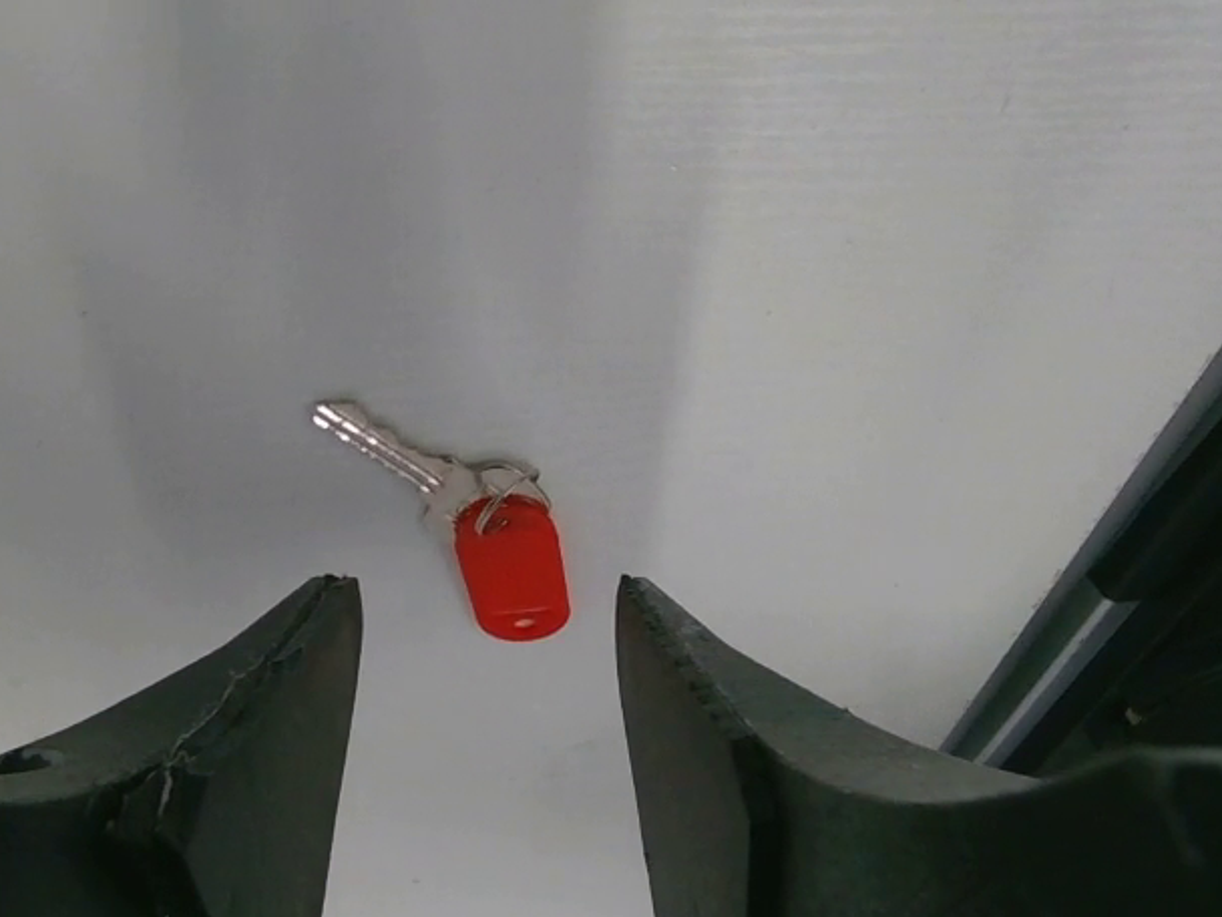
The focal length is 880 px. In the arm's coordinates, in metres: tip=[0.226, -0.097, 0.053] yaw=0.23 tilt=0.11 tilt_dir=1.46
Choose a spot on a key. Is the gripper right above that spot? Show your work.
Key: at (487, 503)
Going straight down, the gripper lands at: (482, 451)
Gap right in the picture ≈ 0.002 m
Gap up in the picture ≈ -0.011 m
Picture right, in the arm's axes = (cos(yaw), sin(yaw)) = (cos(0.23), sin(0.23)) = (0.974, 0.228)
Picture up, in the arm's axes = (-sin(yaw), cos(yaw)) = (-0.228, 0.974)
Move = gap right * picture right + gap up * picture up = 0.002 * (0.974, 0.228) + (-0.011) * (-0.228, 0.974) = (0.004, -0.010) m
New position = tip + move = (0.226, -0.097) + (0.004, -0.010) = (0.230, -0.107) m
Length of the move = sqrt(0.004^2 + (-0.010)^2) = 0.011 m
Lined up (within 0.02 m)? 0.011 < 0.02, so yes
